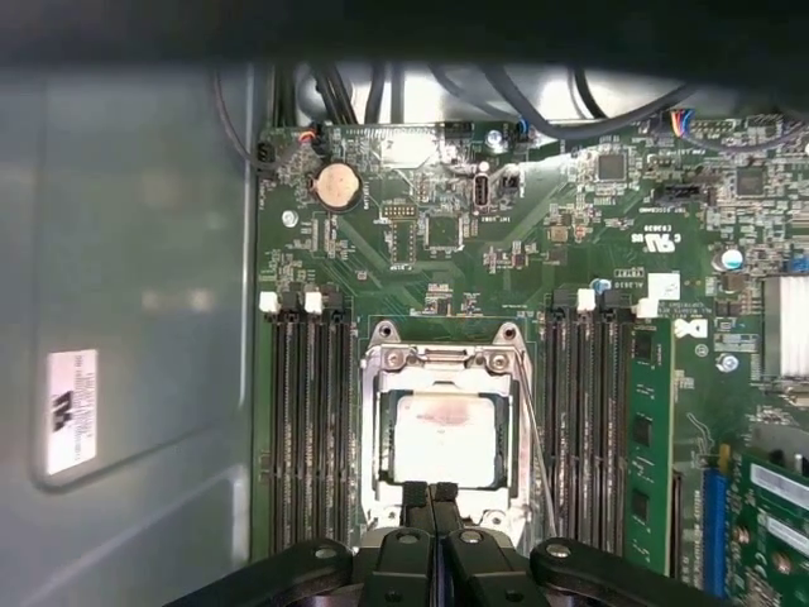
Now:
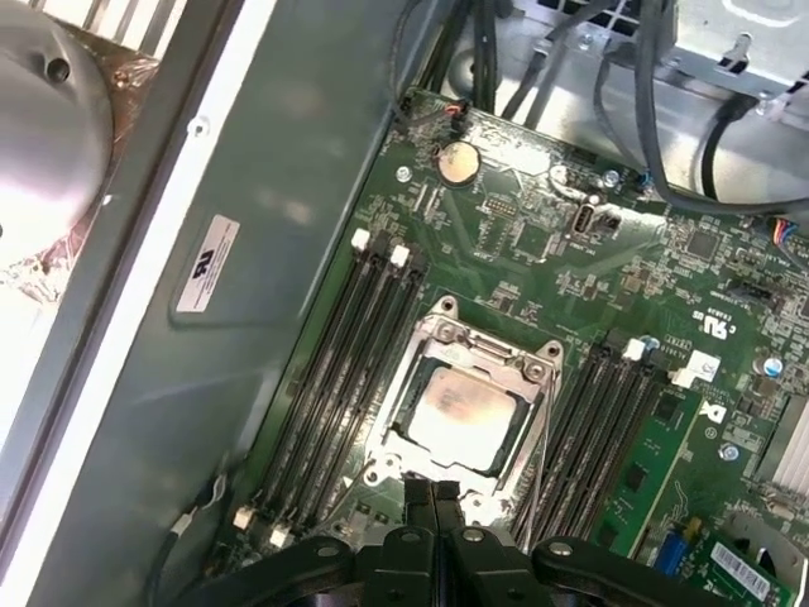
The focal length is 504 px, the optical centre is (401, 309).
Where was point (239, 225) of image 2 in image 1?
[96, 351]
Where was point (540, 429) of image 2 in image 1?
[529, 418]
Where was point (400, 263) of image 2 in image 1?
[317, 310]
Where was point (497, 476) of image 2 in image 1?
[505, 484]
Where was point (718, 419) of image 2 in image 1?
[703, 333]
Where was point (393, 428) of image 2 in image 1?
[381, 478]
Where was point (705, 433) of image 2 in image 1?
[696, 352]
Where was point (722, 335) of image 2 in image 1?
[670, 248]
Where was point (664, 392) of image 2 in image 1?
[635, 330]
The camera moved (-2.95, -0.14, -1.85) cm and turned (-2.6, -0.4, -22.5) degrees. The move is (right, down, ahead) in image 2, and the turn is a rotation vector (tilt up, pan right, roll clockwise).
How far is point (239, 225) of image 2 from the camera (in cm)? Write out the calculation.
Same point in image 1: (96, 351)
Lens distortion: small
Corrected for the turn = (96, 351) rotated by (2.6, 0.4, 22.5) degrees = (111, 210)
Disparity in x = 111 - 239 = -128 px
Pixels from centre = 111 - 401 = -290 px
Depth = (focal length * move right - pixels from centre * move ahead) / disparity = (504 * (-2.95) - (-290) * (-1.85)) / (-128) = (-1486.8 - 536.5) / (-128) = -2023.3 / (-128) = 15.8 cm
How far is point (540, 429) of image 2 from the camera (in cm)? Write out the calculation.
Same point in image 1: (529, 418)
Lens distortion: small
Corrected for the turn = (529, 418) rotated by (2.6, 0.4, 22.5) degrees = (485, 436)
Disparity in x = 485 - 540 = -55 px
Pixels from centre = 485 - 401 = 84 px
Depth = (focal length * move right - pixels from centre * move ahead) / disparity = (504 * (-2.95) - 84 * (-1.85)) / (-55) = (-1486.8 - (-155.4)) / (-55) = -1331.4 / (-55) = 24.2 cm
